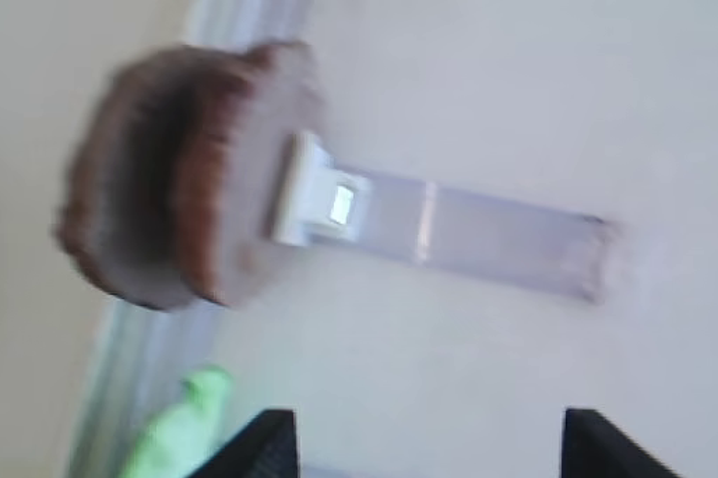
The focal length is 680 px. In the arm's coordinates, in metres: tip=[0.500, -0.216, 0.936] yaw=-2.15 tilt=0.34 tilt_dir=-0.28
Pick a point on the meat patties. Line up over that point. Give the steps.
Meat patties: at (176, 196)
Where the gripper would land: (464, 354)
Error right in the picture ≈ -0.077 m
Error up in the picture ≈ 0.054 m
Picture right, in the arm's axes = (cos(yaw), sin(yaw)) = (cos(-2.15), sin(-2.15)) = (-0.547, -0.837)
Picture up, in the arm's axes = (-sin(yaw), cos(yaw)) = (0.837, -0.547)
Move = error right × picture right + error up × picture up = -0.077 × (-0.547, -0.837) + 0.054 × (0.837, -0.547) = (0.087, 0.035) m
New position = tip + move = (0.500, -0.216) + (0.087, 0.035) = (0.587, -0.181) m
Length of the move = √(0.087² + 0.035²) = 0.094 m
Already lined up (within 0.02 m)? 0.094 ≥ 0.02, so no
